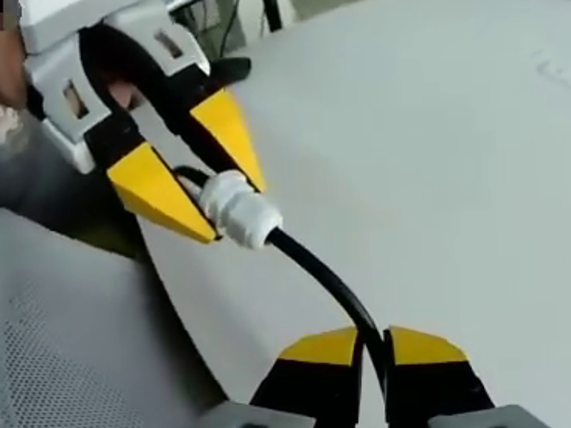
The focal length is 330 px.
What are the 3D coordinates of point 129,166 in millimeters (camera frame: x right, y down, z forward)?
(-63, -16, 120)

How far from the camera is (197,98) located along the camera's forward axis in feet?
0.452

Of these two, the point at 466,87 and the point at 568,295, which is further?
the point at 466,87

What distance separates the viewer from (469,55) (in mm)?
411

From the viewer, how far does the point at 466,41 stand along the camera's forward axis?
1.440 feet

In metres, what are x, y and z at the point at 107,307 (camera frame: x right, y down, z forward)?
(-0.171, 0.091, 0.270)

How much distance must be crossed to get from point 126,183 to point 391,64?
1.422 feet

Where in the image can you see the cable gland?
(239, 213)

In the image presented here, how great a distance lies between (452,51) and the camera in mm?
425

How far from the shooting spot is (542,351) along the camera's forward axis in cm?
17.5

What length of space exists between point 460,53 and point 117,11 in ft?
1.596

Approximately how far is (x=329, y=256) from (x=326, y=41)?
1.366 ft

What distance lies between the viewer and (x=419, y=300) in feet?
0.762

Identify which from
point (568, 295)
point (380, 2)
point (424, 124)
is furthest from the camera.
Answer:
point (380, 2)

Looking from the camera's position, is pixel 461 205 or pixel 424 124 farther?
pixel 424 124

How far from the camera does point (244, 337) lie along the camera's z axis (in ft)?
0.827

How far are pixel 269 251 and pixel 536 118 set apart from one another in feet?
1.148

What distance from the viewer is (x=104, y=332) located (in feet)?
0.809
